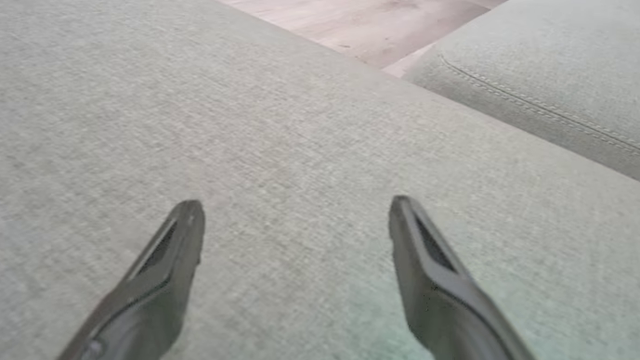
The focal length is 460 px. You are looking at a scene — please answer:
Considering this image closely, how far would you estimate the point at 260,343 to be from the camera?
102mm

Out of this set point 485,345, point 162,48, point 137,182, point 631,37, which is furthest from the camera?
point 631,37

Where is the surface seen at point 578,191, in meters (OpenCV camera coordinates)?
(0.109, 0.005, 0.200)

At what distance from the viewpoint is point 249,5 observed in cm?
149.2

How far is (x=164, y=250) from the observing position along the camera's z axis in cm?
9.0

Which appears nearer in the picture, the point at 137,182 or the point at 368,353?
the point at 368,353

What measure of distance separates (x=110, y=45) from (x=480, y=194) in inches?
6.91

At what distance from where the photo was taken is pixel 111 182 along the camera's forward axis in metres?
0.132

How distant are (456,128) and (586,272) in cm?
9.7

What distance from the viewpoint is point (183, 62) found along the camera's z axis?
21.0 cm

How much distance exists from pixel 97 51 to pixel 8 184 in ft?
0.320

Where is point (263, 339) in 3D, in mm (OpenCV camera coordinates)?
(-13, 36, 103)

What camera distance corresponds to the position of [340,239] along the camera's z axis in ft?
0.442

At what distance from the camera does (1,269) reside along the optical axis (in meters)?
0.102

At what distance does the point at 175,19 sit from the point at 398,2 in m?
1.759

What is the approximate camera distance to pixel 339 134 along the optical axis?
0.187 m

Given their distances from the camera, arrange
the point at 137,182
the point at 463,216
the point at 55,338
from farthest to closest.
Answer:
the point at 463,216 > the point at 137,182 > the point at 55,338

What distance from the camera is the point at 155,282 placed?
80 mm

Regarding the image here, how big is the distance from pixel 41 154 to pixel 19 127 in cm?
1.8

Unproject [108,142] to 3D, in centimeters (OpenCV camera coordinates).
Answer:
(-7.0, -1.3, 14.7)

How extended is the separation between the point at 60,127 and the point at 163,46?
0.286 feet

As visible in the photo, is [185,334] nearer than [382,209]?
Yes
